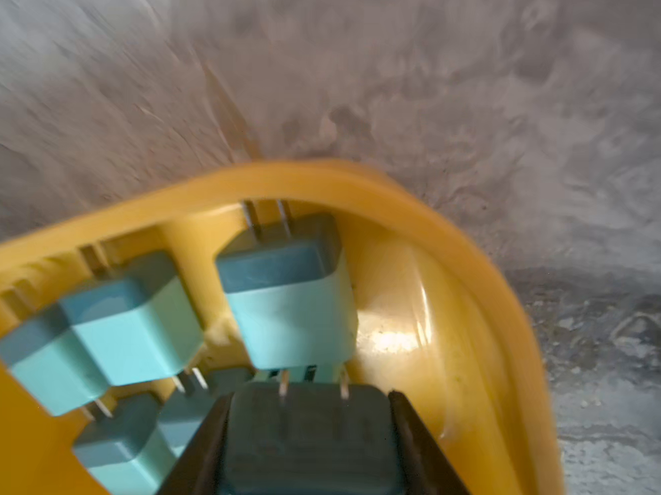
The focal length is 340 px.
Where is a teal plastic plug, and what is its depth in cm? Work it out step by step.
Pixel: (42, 353)
Opposite edges: (22, 322), (78, 407)
Span in the image = sqrt((78 - 22)^2 + (407 - 322)^2) = 102 px
Real span: about 4.4 cm
Distance from the camera = focal length * real span / span in the image = 340 * 4.4 / 102 = 14.7 cm
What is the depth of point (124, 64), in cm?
12.9
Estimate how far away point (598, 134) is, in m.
0.101
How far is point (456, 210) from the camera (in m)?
0.118
